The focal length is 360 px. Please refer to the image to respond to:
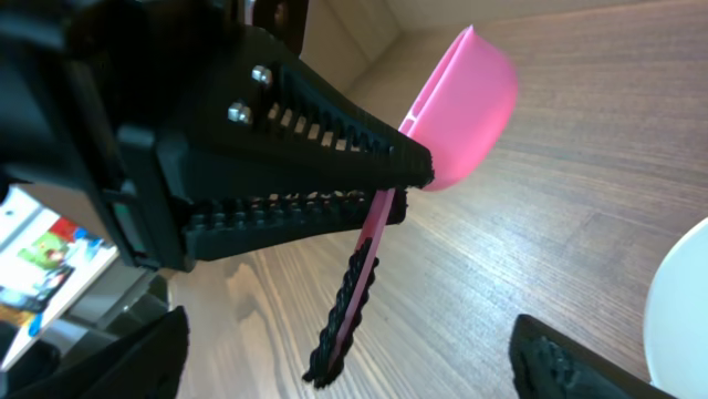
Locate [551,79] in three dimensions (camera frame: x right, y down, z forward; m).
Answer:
(0.249, -0.148, 0.441)

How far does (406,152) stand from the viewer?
0.12m

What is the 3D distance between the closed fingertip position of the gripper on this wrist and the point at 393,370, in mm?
273

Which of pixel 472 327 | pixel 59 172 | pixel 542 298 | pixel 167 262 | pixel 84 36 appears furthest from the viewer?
pixel 472 327

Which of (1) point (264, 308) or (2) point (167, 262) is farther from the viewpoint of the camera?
(1) point (264, 308)

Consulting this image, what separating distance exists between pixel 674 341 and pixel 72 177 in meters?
0.24

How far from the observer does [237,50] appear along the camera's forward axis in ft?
0.37

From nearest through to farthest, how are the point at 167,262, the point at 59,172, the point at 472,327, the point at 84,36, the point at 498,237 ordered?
the point at 84,36 < the point at 59,172 < the point at 167,262 < the point at 472,327 < the point at 498,237

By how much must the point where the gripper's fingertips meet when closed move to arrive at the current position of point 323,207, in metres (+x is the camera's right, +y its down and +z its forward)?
(-0.009, -0.032, 0.031)

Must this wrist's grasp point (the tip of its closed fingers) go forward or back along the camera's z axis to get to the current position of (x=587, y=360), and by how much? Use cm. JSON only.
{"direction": "back", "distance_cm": 2.7}

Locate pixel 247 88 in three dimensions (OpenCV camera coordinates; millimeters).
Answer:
(-30, -33, 106)

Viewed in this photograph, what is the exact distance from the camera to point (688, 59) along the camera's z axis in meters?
0.34

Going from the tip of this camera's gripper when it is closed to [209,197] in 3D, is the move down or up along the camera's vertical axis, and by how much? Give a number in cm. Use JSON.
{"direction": "up", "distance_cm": 3.5}

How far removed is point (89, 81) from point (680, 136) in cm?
40.7

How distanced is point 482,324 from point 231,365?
0.35 m

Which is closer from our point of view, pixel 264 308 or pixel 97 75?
pixel 97 75

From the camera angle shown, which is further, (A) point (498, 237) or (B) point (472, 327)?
(A) point (498, 237)

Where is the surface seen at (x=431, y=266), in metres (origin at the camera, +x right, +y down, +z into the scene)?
(0.087, 0.072, 0.380)

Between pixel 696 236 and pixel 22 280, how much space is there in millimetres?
2645

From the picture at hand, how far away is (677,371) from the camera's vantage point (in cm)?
15.4

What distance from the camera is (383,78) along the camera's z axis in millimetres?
750

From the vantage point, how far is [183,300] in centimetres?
69.8

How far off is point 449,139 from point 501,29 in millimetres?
554

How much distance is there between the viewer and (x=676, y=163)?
29.2 centimetres

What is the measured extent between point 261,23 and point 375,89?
0.62 meters

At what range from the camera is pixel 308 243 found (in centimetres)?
54.9

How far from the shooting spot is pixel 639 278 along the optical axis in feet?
0.85
